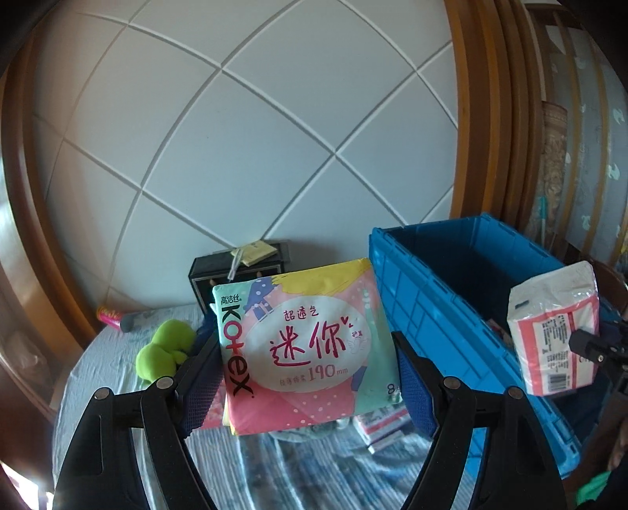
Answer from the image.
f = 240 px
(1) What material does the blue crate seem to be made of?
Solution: It seems to be made of plastic.
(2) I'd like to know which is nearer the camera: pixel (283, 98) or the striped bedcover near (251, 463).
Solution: The nearer one is the striped bedcover near (251, 463).
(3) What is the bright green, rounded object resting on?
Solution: It is resting on the striped, bluish-grey bed covering.
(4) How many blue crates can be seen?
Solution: There is one blue crate.
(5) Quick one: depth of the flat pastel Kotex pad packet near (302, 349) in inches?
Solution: 3.8 inches, roughly.
